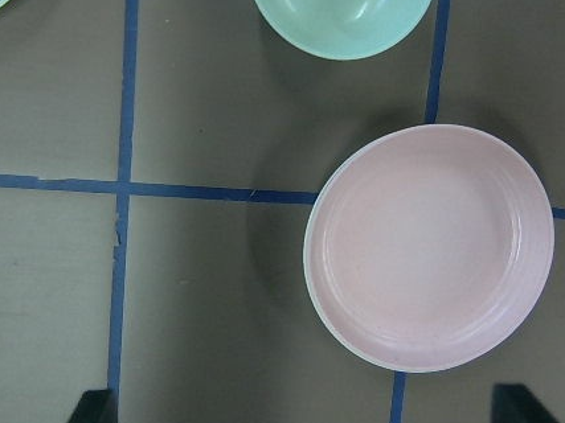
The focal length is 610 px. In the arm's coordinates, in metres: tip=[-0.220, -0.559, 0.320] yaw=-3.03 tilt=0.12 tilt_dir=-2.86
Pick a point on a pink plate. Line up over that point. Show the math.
Pink plate: at (429, 238)
Spot straight below the gripper: (221, 215)
Offset right in the picture ≈ 0.169 m
Offset up in the picture ≈ -0.025 m
Picture right, in the arm's axes = (cos(yaw), sin(yaw)) = (cos(-3.03), sin(-3.03)) = (-0.994, -0.111)
Picture up, in the arm's axes = (-sin(yaw), cos(yaw)) = (0.111, -0.994)
Move = offset right × picture right + offset up × picture up = 0.169 × (-0.994, -0.111) + (-0.025) × (0.111, -0.994) = (-0.171, 0.006) m
New position = tip + move = (-0.220, -0.559) + (-0.171, 0.006) = (-0.391, -0.553) m
Length of the move = √((-0.171)² + 0.006²) = 0.171 m
Lined up already (within 0.02 m)? 0.171 ≥ 0.02, so no
